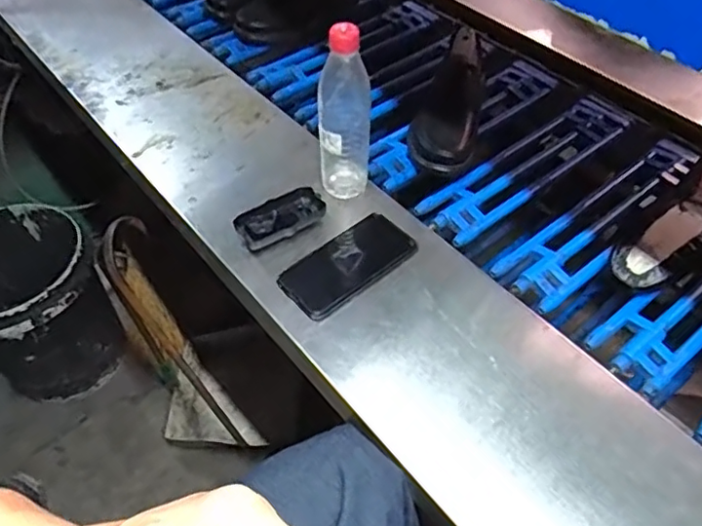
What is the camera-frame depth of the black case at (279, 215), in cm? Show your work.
Opposite edges: (241, 238), (320, 198)
Actual span parallel to the image plane ≈ 11.1 cm
Apparent span = √((320 - 241)² + (238 - 198)²) = 89 px
Focal length ≈ 590 px
Distance = focal length × actual span / apparent span = 590 × 11.1 / 89 = 73.6 cm
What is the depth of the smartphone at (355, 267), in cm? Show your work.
Opposite edges: (293, 302), (399, 227)
Actual span parallel to the image plane ≈ 15.3 cm
Apparent span = √((399 - 293)² + (302 - 227)²) = 130 px
Distance = focal length × actual span / apparent span = 590 × 15.3 / 130 = 69.4 cm
